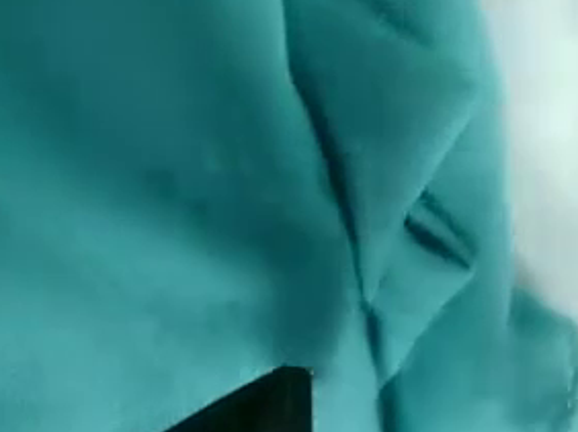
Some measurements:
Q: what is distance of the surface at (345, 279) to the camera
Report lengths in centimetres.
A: About 13.6 centimetres.
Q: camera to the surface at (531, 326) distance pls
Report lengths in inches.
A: Estimated at 5.8 inches.
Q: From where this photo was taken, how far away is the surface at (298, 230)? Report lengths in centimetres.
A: Somewhere near 13.5 centimetres.
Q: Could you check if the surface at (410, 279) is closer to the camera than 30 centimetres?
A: Yes.
